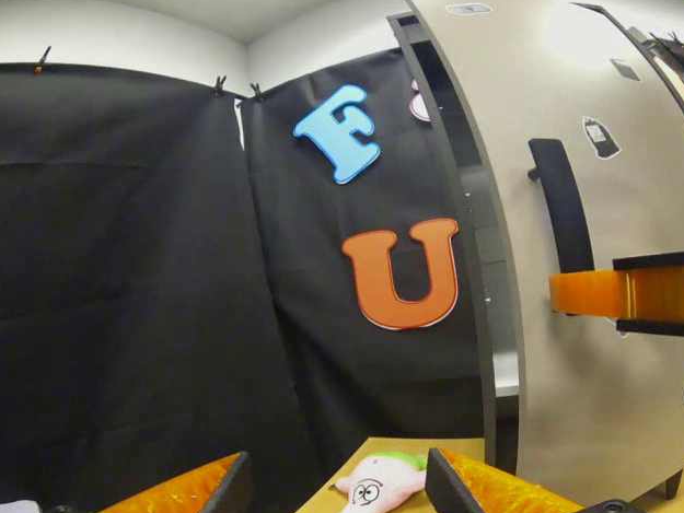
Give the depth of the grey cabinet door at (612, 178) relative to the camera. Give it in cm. The camera is 30.9cm from the grey cabinet door at (612, 178).
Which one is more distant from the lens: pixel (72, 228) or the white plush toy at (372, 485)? Pixel (72, 228) is farther.
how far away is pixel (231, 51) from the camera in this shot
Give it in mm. Looks like 1338mm.
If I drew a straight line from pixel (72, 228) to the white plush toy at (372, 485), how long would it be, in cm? It's about 89.7cm.
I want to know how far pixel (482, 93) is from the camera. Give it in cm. 37.5cm, roughly.
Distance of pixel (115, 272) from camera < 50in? yes
